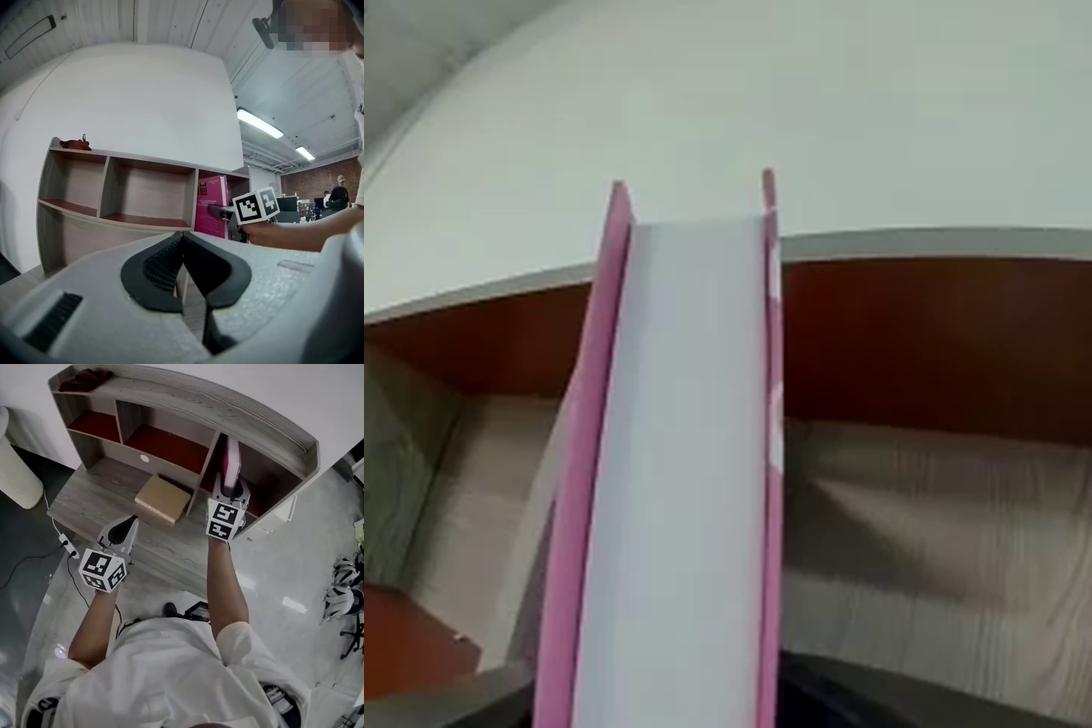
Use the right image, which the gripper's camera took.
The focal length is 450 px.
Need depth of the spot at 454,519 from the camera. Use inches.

13.0 in.

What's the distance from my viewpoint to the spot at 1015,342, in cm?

14.8 cm.

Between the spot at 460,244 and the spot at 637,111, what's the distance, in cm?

32.5 cm.

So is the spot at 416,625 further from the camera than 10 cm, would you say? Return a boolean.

True

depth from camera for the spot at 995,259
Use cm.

12.0 cm.

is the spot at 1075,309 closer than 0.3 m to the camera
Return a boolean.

True

